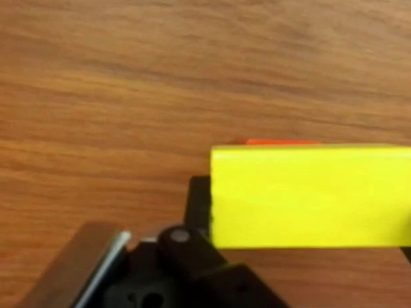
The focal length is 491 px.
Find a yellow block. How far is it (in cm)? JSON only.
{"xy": [315, 199], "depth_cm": 14.2}
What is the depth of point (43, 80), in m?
0.20
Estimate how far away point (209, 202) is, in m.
0.14
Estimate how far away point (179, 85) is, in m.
0.21
